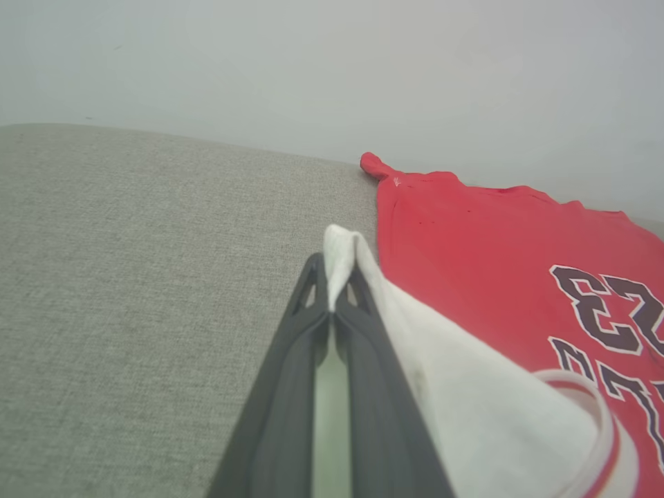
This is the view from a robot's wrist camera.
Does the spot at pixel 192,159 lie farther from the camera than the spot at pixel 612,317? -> yes
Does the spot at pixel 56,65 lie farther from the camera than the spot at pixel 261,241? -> yes
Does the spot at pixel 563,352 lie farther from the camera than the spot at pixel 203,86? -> no
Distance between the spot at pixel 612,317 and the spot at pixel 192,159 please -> A string stretched from the spot at pixel 612,317 to the spot at pixel 192,159 would measure 37.2 centimetres.
